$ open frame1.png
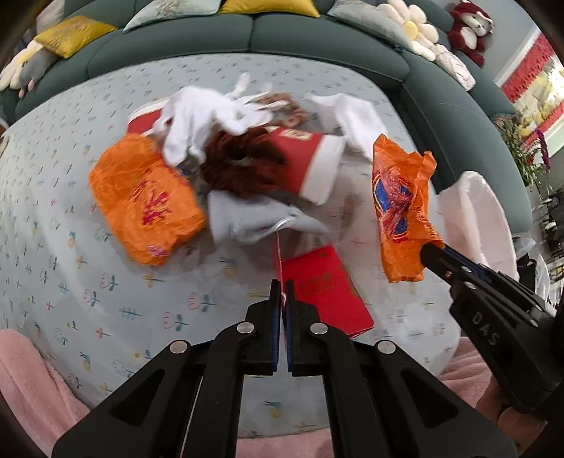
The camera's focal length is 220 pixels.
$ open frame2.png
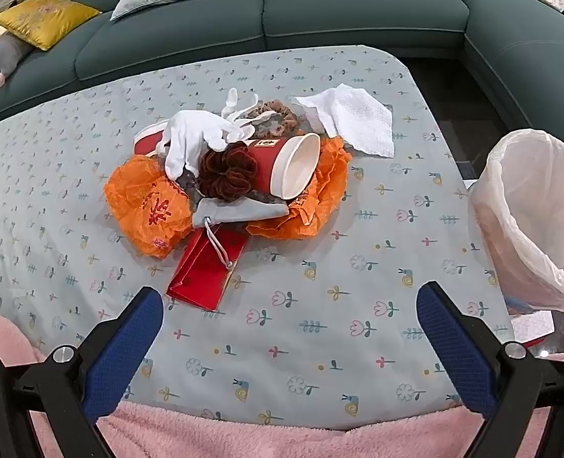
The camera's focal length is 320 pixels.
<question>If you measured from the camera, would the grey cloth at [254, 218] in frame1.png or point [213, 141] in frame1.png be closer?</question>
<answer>grey cloth at [254, 218] in frame1.png</answer>
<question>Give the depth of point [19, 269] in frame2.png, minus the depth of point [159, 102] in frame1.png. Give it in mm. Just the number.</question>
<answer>140</answer>
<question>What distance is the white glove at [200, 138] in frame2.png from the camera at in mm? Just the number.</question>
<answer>354</answer>
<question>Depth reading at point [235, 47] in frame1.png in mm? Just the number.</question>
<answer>566</answer>
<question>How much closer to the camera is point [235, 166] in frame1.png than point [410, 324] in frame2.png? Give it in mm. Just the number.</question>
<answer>92</answer>
